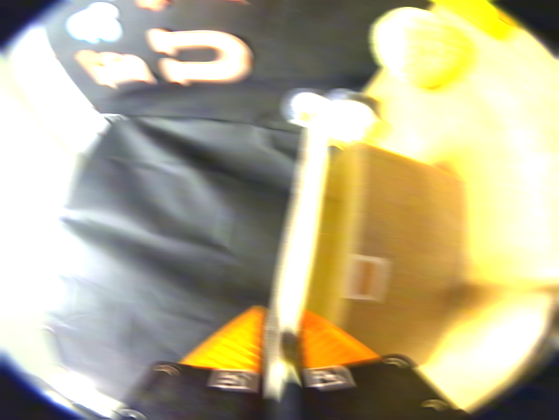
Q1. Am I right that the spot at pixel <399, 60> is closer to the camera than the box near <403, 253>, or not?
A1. No

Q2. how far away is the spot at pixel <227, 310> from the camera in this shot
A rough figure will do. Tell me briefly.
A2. The depth is 803 mm.

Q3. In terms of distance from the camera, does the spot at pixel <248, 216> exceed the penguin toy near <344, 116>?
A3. Yes

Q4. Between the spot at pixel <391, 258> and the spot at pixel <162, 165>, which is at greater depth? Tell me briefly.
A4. The spot at pixel <162, 165> is farther.

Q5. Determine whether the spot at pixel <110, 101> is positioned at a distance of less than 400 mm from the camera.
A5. No

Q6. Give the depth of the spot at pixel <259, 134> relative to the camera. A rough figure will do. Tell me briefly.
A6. Looks like 1009 mm.

